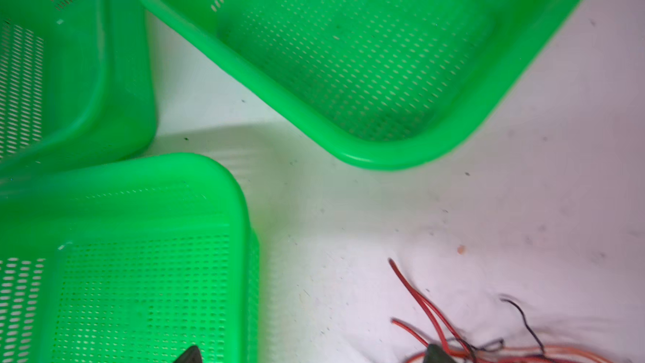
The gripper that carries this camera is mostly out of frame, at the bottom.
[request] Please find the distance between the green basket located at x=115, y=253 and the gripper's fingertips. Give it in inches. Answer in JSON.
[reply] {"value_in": 13.0}
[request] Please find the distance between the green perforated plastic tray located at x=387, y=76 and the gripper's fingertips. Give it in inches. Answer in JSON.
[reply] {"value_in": 10.5}
